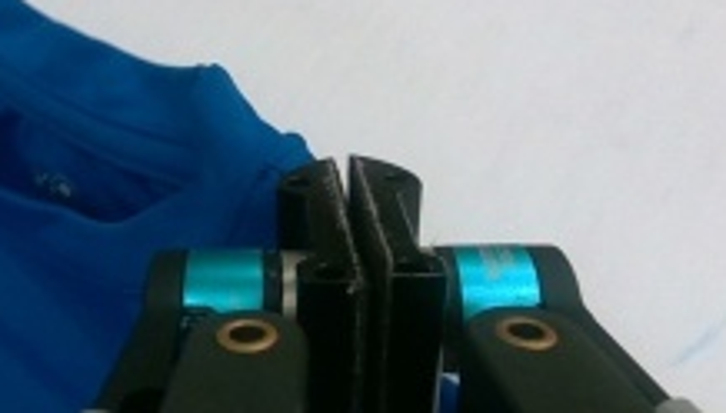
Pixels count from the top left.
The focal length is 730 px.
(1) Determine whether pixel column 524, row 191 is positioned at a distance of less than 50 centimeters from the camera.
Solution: Yep
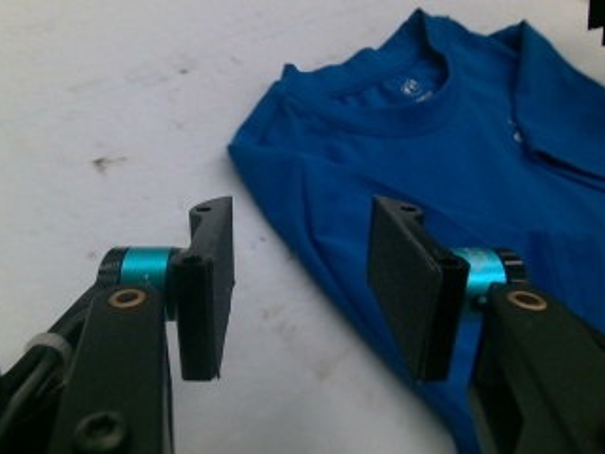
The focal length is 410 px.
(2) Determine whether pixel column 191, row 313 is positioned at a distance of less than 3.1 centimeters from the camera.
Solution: Nope
